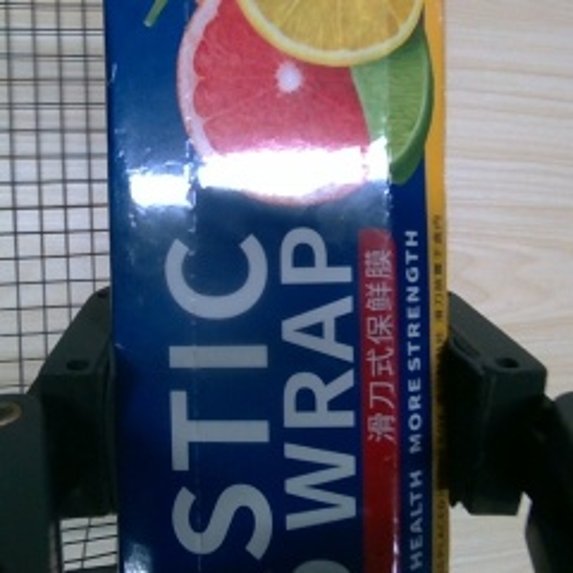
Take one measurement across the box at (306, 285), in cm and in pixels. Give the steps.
True span ≈ 4.7 cm
Opposite edges: (113, 287), (443, 284)
Span in the image = √((443 − 113)² + (287 − 284)²) = 330 px
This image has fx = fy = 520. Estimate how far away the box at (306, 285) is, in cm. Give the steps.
Depth = focal length × true span ÷ span in the image = 520 × 4.7 ÷ 330 = 7.4 cm
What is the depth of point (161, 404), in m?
0.07
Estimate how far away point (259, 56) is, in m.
0.07
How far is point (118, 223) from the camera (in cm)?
7.5
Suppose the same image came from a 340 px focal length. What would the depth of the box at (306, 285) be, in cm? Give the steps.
Depth = focal length × true span ÷ span in the image = 340 × 4.7 ÷ 330 = 4.8 cm
